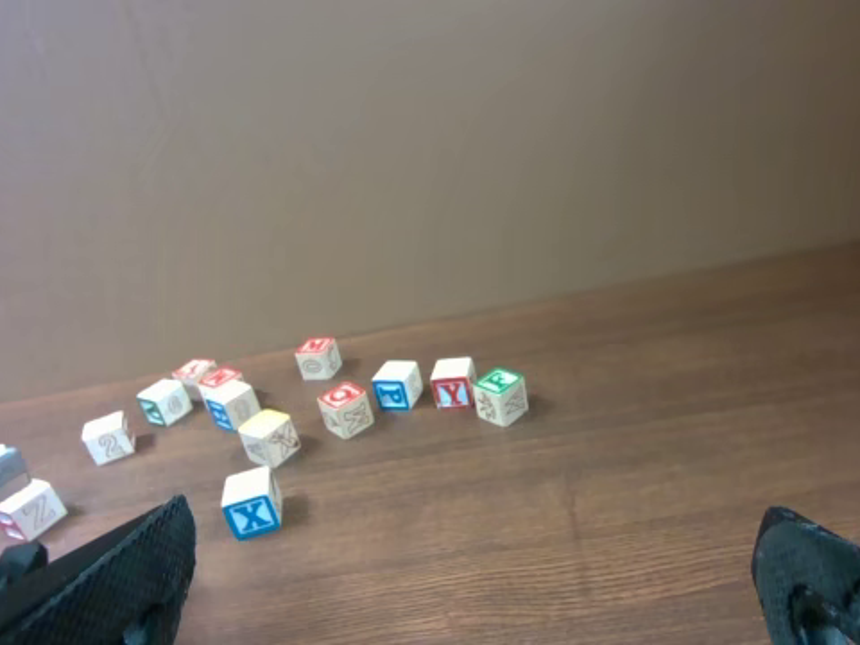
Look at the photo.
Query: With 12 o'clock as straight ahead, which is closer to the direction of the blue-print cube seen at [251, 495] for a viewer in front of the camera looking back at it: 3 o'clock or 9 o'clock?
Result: 3 o'clock.
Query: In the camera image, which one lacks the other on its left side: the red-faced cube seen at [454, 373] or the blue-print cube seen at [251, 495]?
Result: The blue-print cube.
